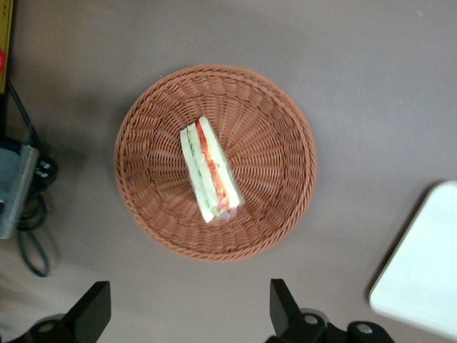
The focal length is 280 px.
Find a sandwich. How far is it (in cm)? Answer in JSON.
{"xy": [211, 171], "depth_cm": 36.3}
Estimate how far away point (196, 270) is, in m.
0.507
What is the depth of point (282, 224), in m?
0.423
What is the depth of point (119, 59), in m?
0.415
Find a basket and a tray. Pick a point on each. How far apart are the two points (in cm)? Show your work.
Basket: pixel (271, 214), depth ~ 44.9 cm
Tray: pixel (422, 271), depth ~ 49.4 cm
Offset in the image plane ~ 29.9 cm
Depth offset = 49.4 - 44.9 = 4.5 cm
Distance = sqrt(offset in the image plane**2 + depth offset**2) = sqrt(29.9**2 + 4.5**2) = 30.2 cm
